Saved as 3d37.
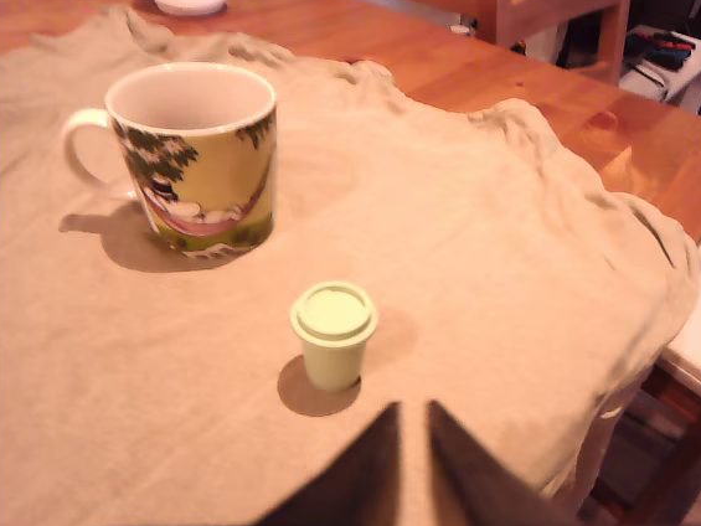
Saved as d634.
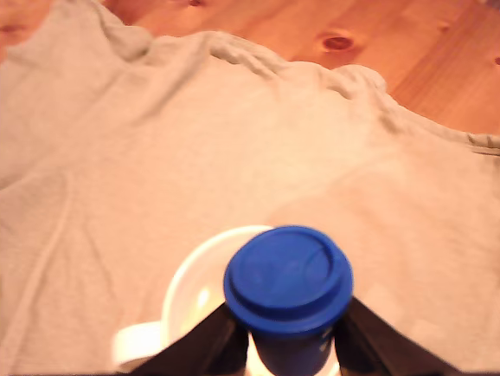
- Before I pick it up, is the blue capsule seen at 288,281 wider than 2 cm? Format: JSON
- {"value": true}
